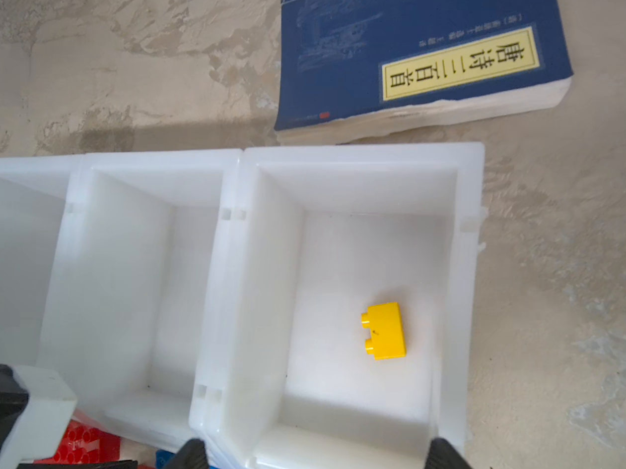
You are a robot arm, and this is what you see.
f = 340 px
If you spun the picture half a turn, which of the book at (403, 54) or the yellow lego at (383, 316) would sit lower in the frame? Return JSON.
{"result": "the book"}
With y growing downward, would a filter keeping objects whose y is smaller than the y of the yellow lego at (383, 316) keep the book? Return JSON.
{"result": "yes"}
